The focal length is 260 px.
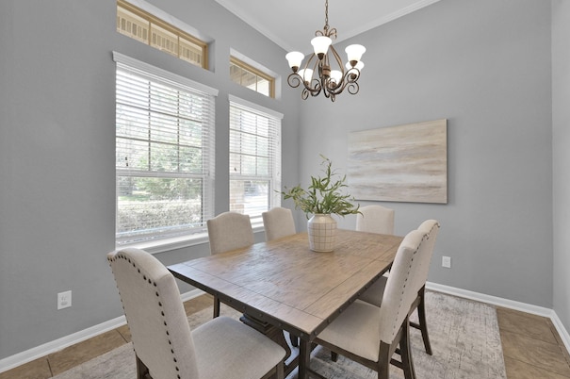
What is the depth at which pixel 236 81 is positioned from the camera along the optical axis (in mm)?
3393

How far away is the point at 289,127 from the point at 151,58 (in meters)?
2.16

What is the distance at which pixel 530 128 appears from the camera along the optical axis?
96.9 inches

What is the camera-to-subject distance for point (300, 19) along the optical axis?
131 inches

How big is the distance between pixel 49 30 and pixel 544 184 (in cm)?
432

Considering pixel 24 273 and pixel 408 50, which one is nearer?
pixel 24 273

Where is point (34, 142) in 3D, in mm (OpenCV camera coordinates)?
(-1751, -327, 1797)

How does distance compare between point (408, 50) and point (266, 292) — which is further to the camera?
point (408, 50)

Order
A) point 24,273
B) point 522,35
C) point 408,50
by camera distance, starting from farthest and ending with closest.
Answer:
1. point 408,50
2. point 522,35
3. point 24,273

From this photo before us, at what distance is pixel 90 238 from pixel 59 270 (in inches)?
10.9

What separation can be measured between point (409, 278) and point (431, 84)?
2.71 meters

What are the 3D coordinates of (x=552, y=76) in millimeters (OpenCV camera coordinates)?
(2461, -1038, 2349)

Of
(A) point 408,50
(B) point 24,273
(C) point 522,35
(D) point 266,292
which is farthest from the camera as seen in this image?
(A) point 408,50

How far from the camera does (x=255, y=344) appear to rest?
1150 mm

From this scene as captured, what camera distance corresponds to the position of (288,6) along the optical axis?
3.07 meters

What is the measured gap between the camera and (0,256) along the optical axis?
1.69 m

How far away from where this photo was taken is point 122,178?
7.58ft

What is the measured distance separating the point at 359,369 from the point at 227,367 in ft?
3.63

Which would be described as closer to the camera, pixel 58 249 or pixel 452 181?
pixel 58 249

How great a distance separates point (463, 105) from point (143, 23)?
135 inches

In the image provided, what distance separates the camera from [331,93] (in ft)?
7.08

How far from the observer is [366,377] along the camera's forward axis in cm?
164

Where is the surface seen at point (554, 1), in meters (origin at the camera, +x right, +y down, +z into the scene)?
(2.43, -1.70, 2.29)
